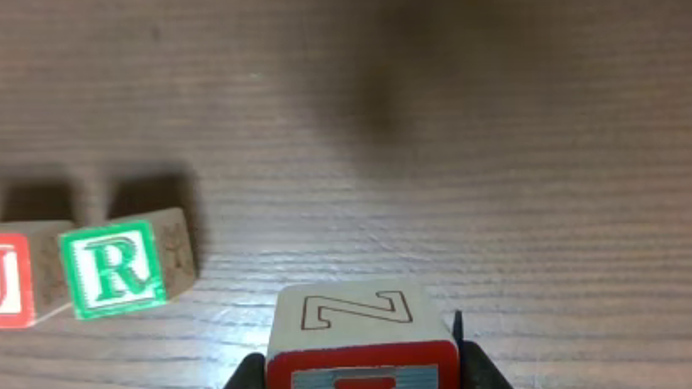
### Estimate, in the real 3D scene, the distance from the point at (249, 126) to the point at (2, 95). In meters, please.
Approx. 0.091m

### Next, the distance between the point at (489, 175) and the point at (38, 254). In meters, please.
Approx. 0.153m

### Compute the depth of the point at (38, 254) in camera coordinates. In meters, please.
Approx. 0.177m

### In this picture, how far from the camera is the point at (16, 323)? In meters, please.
Approx. 0.174m

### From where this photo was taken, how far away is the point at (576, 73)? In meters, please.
Approx. 0.188m

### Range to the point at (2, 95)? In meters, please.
Approx. 0.199m

